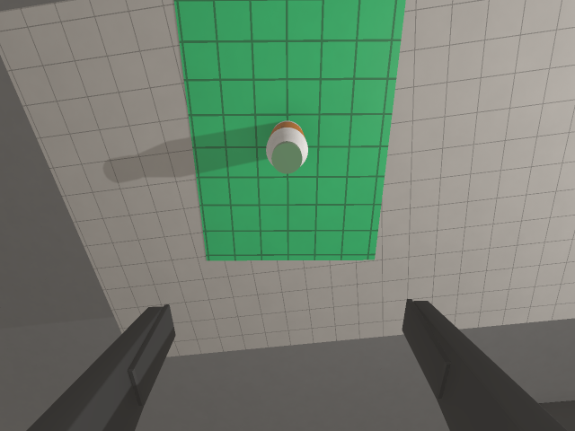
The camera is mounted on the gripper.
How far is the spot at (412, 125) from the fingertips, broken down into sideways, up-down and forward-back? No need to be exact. The hand-frame displacement from the fingertips to the spot at (412, 125) is 181 mm to the right, 22 mm up and 364 mm forward.
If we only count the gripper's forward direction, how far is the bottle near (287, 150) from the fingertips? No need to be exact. The axial distance from the jaws to the bottle near (287, 150) is 218 mm.
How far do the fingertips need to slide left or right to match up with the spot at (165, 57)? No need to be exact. The arm's lateral step to align the jaws with the spot at (165, 57) is 155 mm to the left.
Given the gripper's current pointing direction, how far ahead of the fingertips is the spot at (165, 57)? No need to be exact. The remaining forward travel before the fingers are even with the spot at (165, 57) is 369 mm.
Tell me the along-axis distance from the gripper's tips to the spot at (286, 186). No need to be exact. The remaining forward travel before the fingers are even with the spot at (286, 186) is 365 mm.
